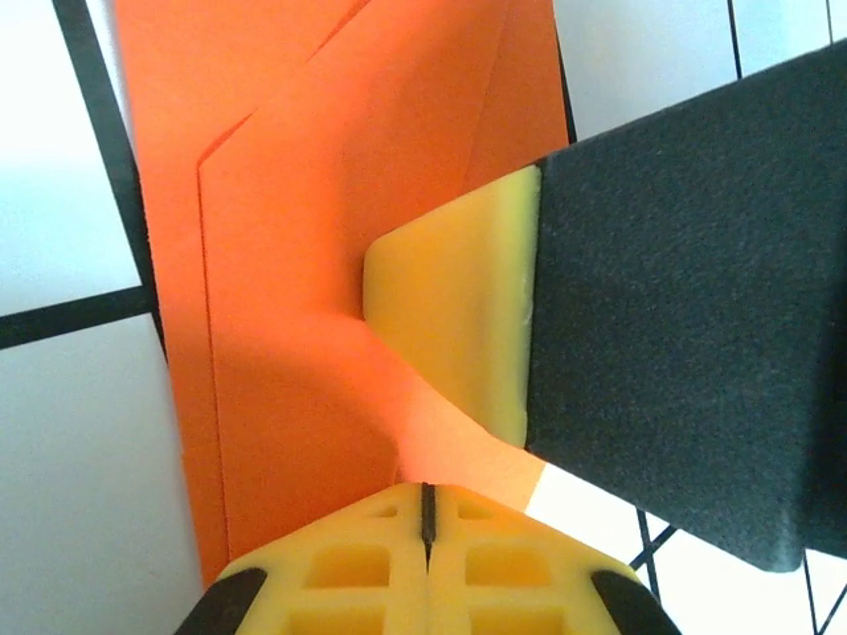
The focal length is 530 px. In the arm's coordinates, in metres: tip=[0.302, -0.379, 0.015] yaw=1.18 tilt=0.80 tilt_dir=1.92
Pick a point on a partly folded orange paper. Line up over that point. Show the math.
Partly folded orange paper: at (305, 265)
Where the gripper would land: (406, 501)
Gap right in the image ≈ -0.021 m
Gap up in the image ≈ 0.043 m
Image right, in the arm's axes = (cos(yaw), sin(yaw)) = (cos(1.18), sin(1.18)) = (0.381, 0.925)
Image up, in the arm's axes = (-sin(yaw), cos(yaw)) = (-0.925, 0.381)
Move = gap right × image right + gap up × image up = -0.021 × (0.381, 0.925) + 0.043 × (-0.925, 0.381) = (-0.048, -0.003) m
Goal = tip + move = (0.302, -0.379) + (-0.048, -0.003) = (0.254, -0.382) m
Length of the move = √((-0.048)² + (-0.003)²) = 0.048 m
Lined up before moving (within 0.02 m)? 0.048 ≥ 0.02, so no
